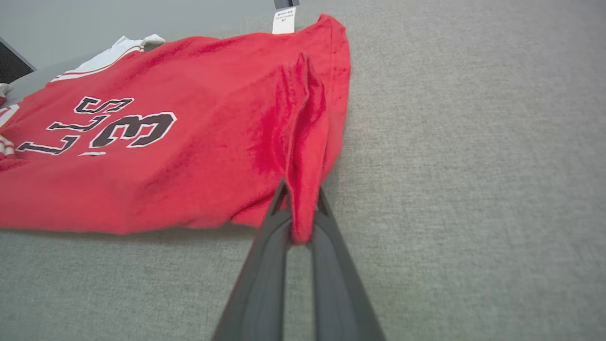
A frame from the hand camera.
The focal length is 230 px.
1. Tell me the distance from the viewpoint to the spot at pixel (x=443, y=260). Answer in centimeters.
11.1 cm.
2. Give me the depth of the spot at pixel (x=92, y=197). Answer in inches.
Looks like 5.7 in.
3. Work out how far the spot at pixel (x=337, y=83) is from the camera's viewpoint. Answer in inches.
7.2 in, roughly.
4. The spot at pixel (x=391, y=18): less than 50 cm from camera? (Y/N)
Y
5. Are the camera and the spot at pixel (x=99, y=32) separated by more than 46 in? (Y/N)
N
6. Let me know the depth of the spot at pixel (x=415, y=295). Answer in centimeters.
Around 10.6 cm.
